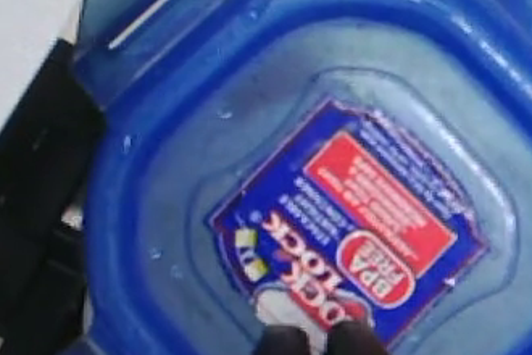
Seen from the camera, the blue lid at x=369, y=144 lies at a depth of 5 inches.
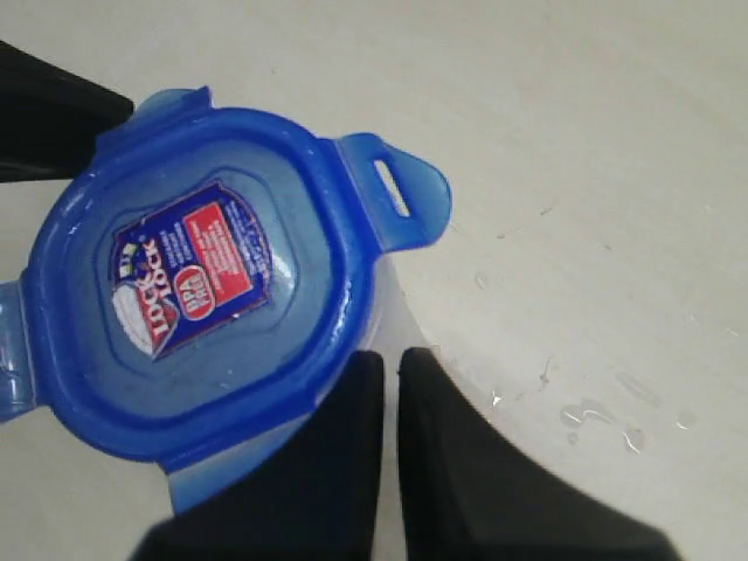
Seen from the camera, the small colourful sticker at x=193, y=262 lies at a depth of 5 inches.
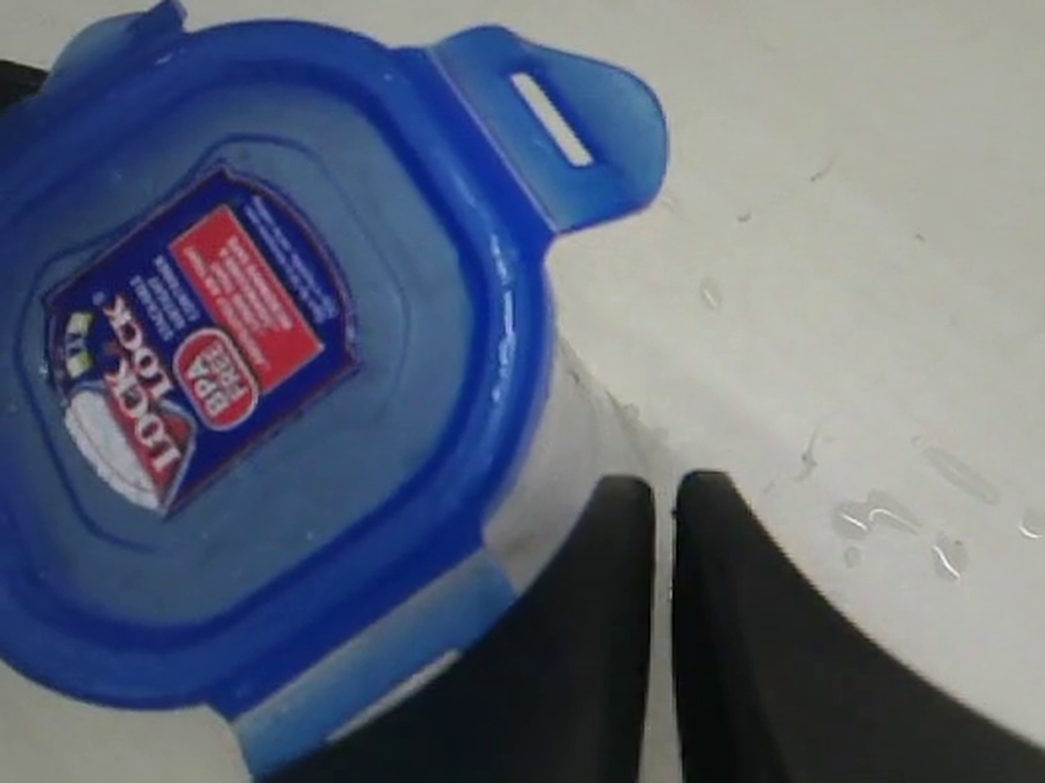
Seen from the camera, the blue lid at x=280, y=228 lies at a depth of 5 inches.
